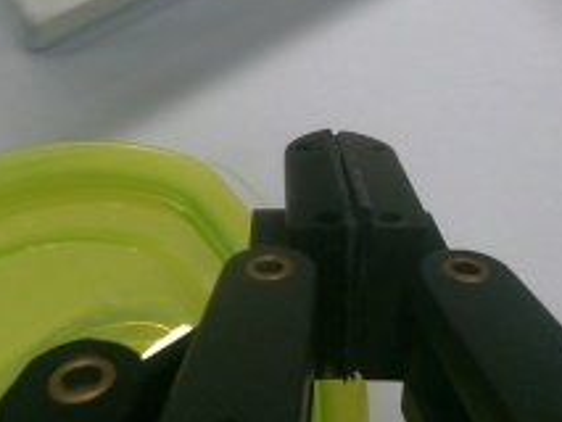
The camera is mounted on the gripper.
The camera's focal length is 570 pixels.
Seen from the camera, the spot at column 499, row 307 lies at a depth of 6.9cm.
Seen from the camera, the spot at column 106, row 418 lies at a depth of 5.7cm.
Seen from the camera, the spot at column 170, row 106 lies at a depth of 18.9cm.
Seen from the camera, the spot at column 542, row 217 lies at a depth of 17.5cm.
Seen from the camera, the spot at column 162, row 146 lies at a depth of 18.2cm.
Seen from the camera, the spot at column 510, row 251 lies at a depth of 17.0cm.
